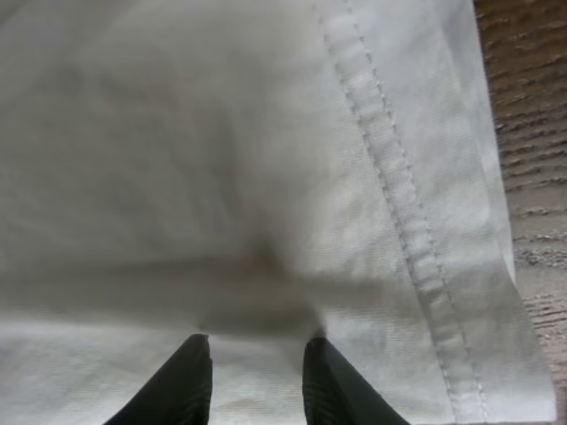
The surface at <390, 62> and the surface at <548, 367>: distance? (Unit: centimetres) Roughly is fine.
Estimated: 9cm.
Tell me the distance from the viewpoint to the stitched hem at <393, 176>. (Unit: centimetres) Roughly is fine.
About 9cm from the camera.
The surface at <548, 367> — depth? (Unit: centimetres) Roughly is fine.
Its depth is about 10cm.
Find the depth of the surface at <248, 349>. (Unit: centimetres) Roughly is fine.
The depth is 11cm.
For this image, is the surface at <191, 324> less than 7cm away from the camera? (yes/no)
no
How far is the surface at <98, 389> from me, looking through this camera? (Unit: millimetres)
That's 121mm.
